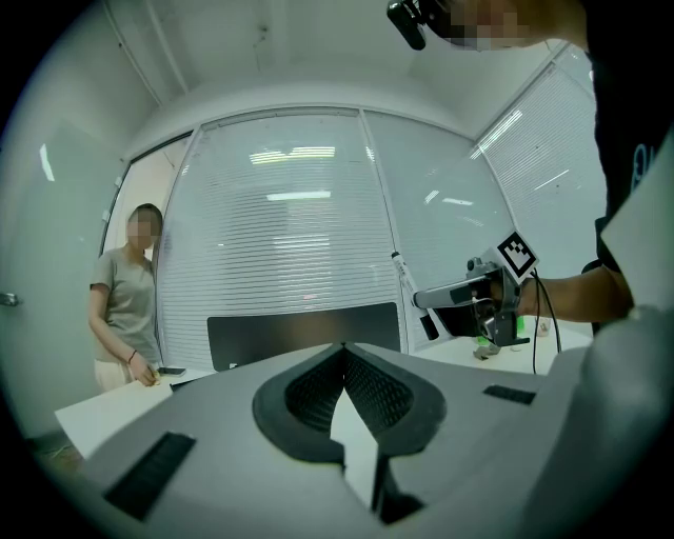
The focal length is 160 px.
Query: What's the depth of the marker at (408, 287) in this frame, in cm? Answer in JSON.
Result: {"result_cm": 23}
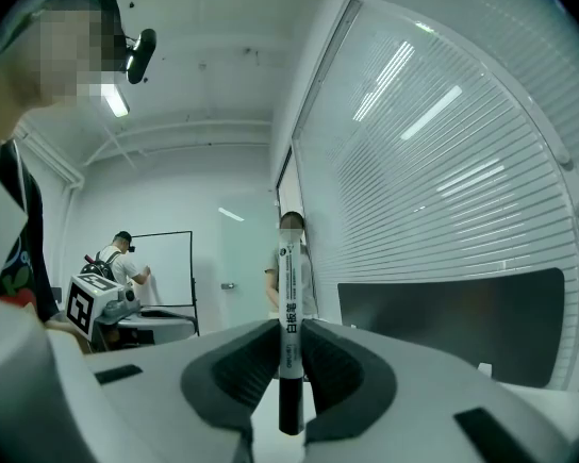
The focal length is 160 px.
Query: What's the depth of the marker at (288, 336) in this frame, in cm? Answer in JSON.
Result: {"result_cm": 10}
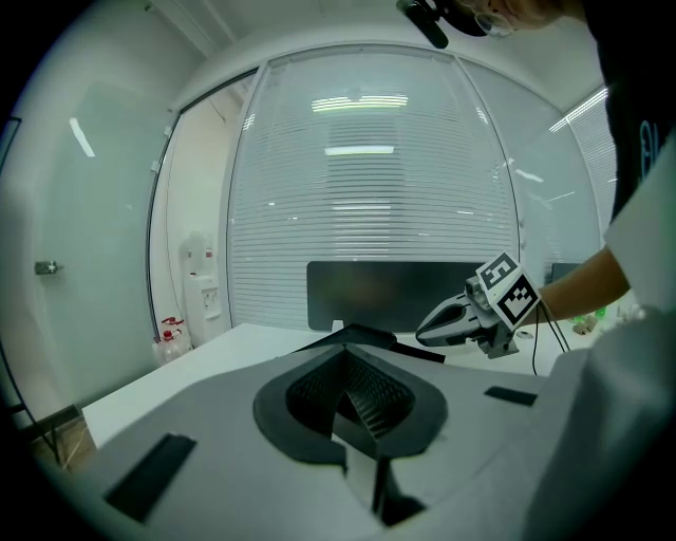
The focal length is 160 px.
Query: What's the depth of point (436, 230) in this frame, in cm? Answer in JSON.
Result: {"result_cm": 51}
